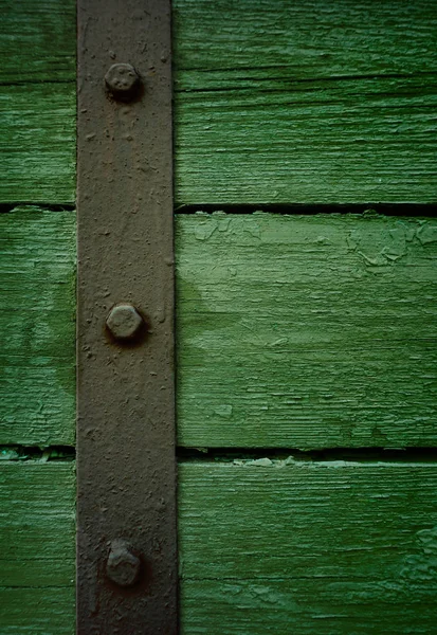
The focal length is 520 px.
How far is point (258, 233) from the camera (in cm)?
30.1
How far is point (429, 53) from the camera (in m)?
0.301
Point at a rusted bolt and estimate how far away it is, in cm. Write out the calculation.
Location: (123, 565)
Edge pixels: (115, 541), (128, 585)
Size in pixels = √((128 - 115)² + (585 - 541)²) = 46 px
Physical size ≈ 2.5 cm
Depth = focal length × physical size / size in pixels = 520 × 2.5 / 46 = 28.3 cm
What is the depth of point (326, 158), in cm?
30.4
